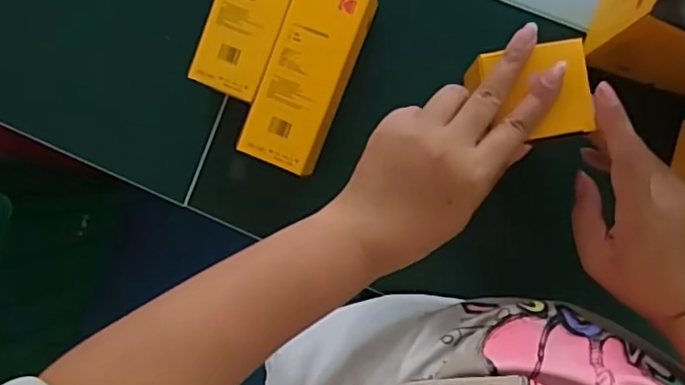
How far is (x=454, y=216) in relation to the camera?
37.0cm

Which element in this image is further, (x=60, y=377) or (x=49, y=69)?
(x=49, y=69)

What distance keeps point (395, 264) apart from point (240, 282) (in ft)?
0.327

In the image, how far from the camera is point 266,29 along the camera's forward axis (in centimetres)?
52.8

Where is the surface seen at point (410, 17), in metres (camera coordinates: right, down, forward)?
(0.067, -0.171, 0.590)

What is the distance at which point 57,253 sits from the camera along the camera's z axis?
1249 millimetres

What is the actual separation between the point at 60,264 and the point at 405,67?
0.973 m

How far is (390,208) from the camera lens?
0.368 metres

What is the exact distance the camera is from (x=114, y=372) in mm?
349

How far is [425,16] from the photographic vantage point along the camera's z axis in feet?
1.927

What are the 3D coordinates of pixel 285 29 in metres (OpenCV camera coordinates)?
(-0.050, -0.143, 0.526)

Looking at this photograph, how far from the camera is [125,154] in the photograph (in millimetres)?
933

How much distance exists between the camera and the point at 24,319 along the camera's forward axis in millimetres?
1199

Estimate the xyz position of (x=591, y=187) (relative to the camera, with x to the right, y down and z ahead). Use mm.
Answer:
(166, -3, 400)

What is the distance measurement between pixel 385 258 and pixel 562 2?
0.326 m

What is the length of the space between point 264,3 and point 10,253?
2.953 ft

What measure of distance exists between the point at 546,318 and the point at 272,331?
182 millimetres

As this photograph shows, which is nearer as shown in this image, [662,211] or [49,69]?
[662,211]

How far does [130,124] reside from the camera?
92.8 centimetres

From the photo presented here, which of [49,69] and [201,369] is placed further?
[49,69]

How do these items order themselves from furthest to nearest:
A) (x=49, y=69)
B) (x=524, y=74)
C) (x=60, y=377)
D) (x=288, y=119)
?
(x=49, y=69) > (x=288, y=119) > (x=524, y=74) > (x=60, y=377)

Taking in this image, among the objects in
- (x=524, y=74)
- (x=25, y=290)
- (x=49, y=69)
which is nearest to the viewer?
(x=524, y=74)

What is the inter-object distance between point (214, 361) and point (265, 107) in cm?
24.2
